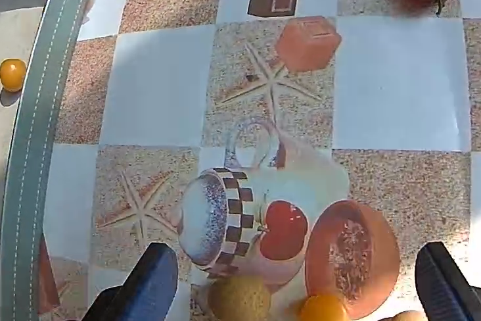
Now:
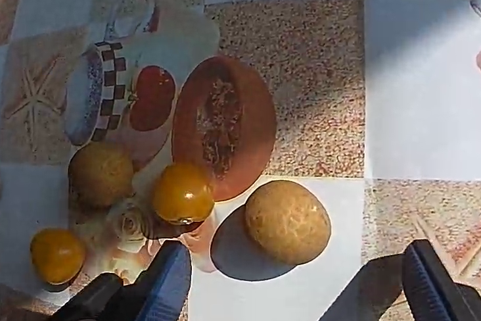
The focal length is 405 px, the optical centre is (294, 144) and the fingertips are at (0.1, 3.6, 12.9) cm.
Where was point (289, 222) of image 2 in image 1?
out of view
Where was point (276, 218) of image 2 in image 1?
out of view
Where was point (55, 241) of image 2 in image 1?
out of view
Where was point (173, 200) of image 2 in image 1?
out of view
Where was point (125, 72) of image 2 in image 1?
[252, 202]
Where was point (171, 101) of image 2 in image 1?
[303, 236]
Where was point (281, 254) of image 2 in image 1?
out of view
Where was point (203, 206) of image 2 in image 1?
out of view
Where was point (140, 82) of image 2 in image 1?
[270, 215]
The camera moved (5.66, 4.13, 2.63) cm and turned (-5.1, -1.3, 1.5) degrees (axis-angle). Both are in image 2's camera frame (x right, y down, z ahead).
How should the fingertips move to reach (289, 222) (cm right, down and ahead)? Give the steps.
Same point in image 1: out of view, so can't triangulate
Depth ≈ 11.5 cm
Right of the camera = (x − centre x) × depth ÷ focal length = (289 − 294) × 11.5 ÷ 405 = -0.1 cm
Down from the camera = (y − centre y) × depth ÷ focal length = (222 − 144) × 11.5 ÷ 405 = 2.2 cm
From the fingertips = (right, down, depth) − fingertips = (-0.1, 2.2, 11.5) − (0.1, 3.6, 12.9) = (-0.2, -1.4, -1.4) cm
Would the fingertips close on that exact spot? maybe
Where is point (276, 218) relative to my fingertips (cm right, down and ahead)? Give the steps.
Same point in image 1: out of view, so can't triangulate
Depth ≈ 11.5 cm
Right of the camera = (x − centre x) × depth ÷ focal length = (276 − 294) × 11.5 ÷ 405 = -0.5 cm
Down from the camera = (y − centre y) × depth ÷ focal length = (218 − 144) × 11.5 ÷ 405 = 2.1 cm
From the fingertips = (right, down, depth) − fingertips = (-0.5, 2.1, 11.5) − (0.1, 3.6, 12.9) = (-0.6, -1.5, -1.4) cm
Would the fingertips close on that exact spot? no
